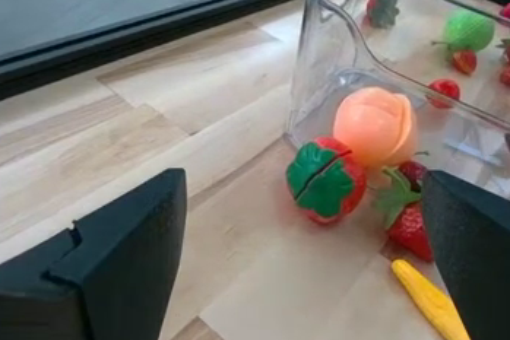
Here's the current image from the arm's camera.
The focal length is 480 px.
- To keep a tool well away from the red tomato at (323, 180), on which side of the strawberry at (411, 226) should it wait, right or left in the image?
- right
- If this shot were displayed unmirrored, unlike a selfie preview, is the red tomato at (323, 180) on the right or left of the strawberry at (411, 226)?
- left
